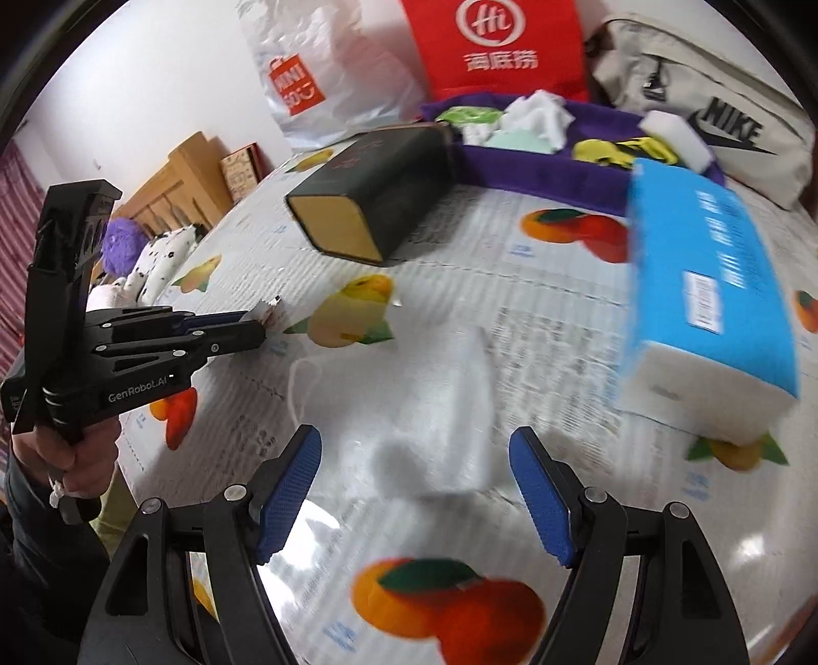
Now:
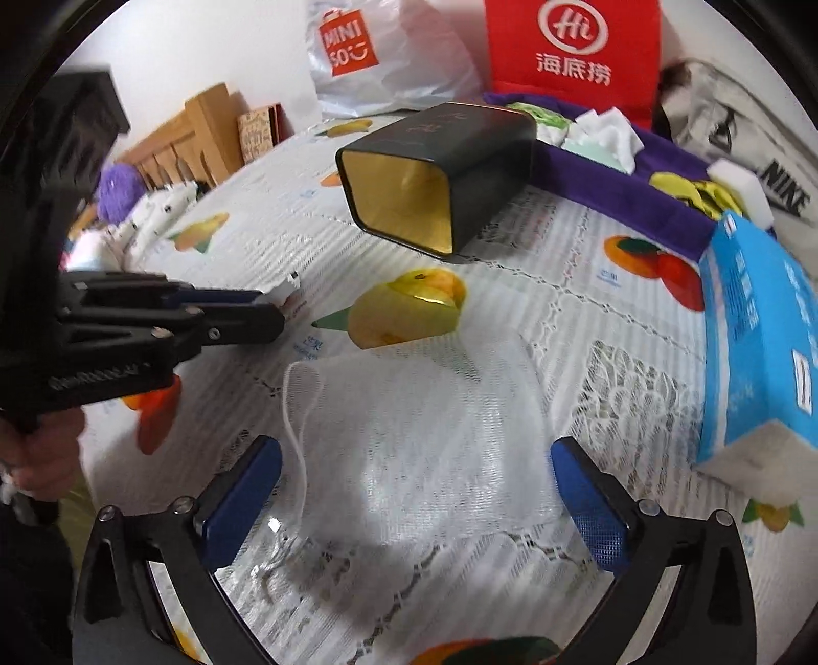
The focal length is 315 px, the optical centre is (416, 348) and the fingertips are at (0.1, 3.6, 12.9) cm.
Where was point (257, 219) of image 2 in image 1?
[243, 256]
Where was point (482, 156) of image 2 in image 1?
[389, 178]
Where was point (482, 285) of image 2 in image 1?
[407, 280]
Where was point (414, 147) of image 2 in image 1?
[335, 184]
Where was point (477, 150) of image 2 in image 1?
[384, 174]
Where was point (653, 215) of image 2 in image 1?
[567, 184]
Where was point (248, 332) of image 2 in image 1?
[240, 343]
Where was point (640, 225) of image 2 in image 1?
[559, 195]
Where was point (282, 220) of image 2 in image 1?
[261, 255]
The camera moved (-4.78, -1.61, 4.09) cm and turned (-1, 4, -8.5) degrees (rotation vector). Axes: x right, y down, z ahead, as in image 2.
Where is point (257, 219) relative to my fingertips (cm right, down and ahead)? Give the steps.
Same point in image 1: (243, 256)
Lens distortion: too large to triangulate
Depth: about 23.6 cm
Right of the camera: about -14.0 cm
Down from the camera: about -11.4 cm
Offset = (right, down, depth) - fingertips = (-14.0, -11.4, 23.6) - (0.1, 3.6, 12.9) = (-14.1, -15.0, 10.7) cm
Would the fingertips close on that exact spot? no
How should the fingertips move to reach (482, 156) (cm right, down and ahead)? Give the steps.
Same point in image 1: (389, 178)
Lens distortion: too large to triangulate
Depth: about 14.0 cm
Right of the camera: about 3.5 cm
Down from the camera: about -10.0 cm
Offset = (right, down, depth) - fingertips = (3.5, -10.0, 14.0) - (0.1, 3.6, 12.9) = (3.4, -13.6, 1.1) cm
Would the fingertips close on that exact spot? no
